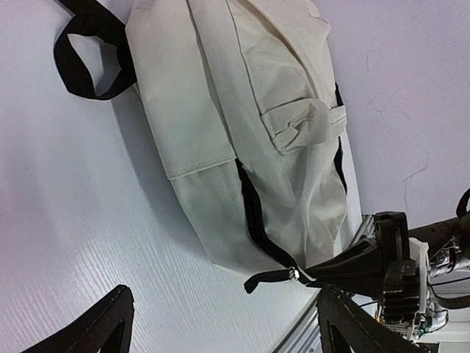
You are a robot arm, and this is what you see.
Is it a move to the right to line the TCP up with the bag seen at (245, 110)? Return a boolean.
true
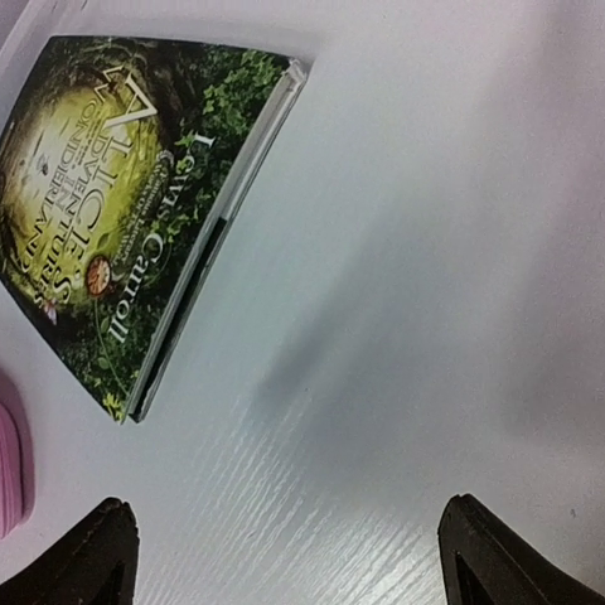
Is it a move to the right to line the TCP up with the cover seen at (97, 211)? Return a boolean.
false
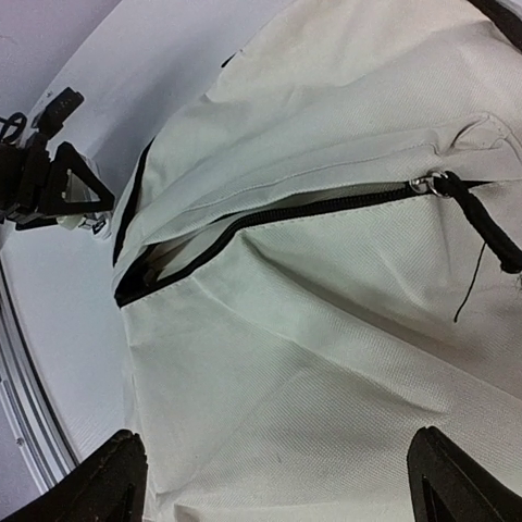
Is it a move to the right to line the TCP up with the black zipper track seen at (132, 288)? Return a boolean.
false
